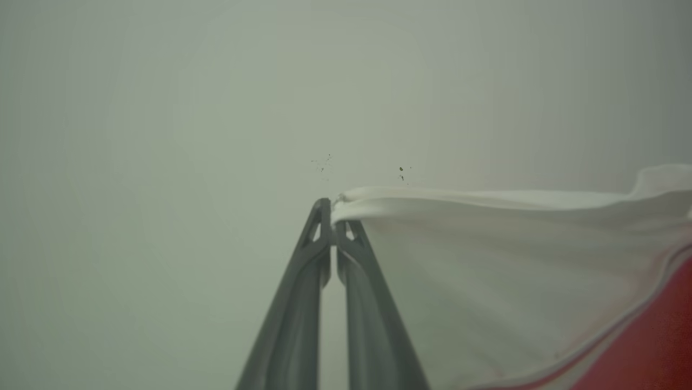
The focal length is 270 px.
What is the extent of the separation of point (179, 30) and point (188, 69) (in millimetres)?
66

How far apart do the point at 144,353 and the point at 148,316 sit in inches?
2.14

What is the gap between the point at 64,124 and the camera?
413 mm

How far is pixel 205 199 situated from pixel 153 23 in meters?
0.32

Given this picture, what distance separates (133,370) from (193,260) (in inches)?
7.17

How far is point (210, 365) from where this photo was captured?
38.1cm

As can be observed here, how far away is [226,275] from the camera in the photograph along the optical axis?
43.2 centimetres

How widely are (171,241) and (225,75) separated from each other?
1.044 feet

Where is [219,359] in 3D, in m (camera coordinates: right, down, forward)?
(-0.187, 0.259, 0.381)

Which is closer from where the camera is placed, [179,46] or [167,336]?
[167,336]

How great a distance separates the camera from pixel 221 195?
17.82 inches

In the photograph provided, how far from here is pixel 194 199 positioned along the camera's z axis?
1.444ft

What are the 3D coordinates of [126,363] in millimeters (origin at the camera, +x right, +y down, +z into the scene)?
(-335, 272, 380)

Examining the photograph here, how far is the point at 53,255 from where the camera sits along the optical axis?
1.238ft

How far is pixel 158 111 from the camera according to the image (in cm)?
43.9

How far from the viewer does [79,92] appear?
42.1 cm

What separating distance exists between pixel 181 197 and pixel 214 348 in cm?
24.3

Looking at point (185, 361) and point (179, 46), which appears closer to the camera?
point (185, 361)

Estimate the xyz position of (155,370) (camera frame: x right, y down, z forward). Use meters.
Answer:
(-0.287, 0.280, 0.379)

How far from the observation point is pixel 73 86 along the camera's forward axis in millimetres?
418
